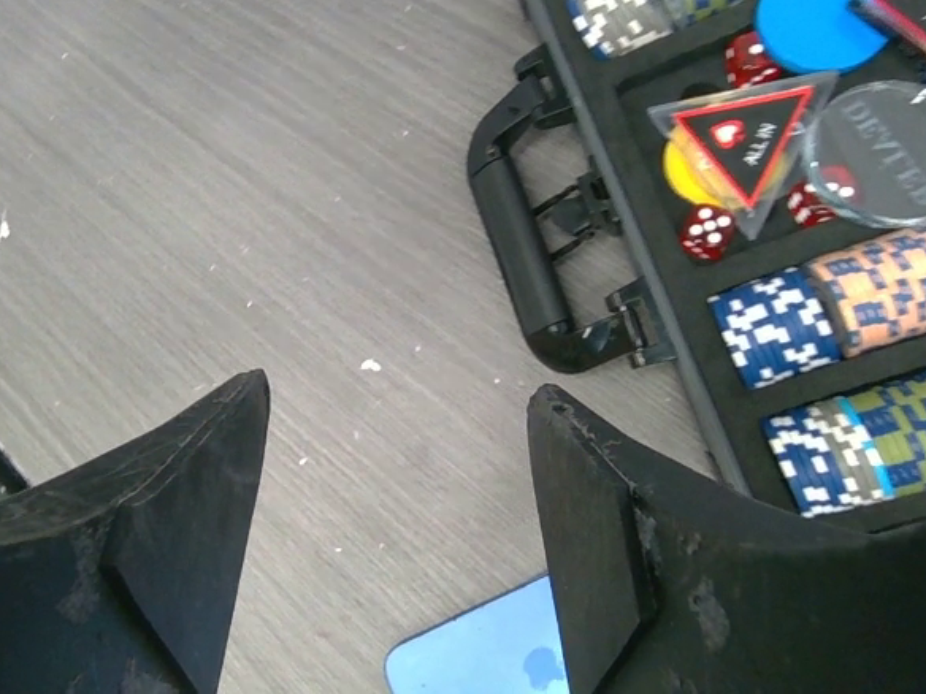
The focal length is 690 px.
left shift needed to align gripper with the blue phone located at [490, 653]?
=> Nope
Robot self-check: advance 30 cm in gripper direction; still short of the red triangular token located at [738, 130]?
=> Nope
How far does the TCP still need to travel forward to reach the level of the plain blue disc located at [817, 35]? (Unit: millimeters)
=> 180 mm more.
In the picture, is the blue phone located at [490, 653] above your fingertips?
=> Nope.
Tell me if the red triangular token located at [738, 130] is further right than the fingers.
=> Yep
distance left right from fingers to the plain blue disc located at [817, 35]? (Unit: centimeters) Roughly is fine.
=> Best guess: 17 cm right.
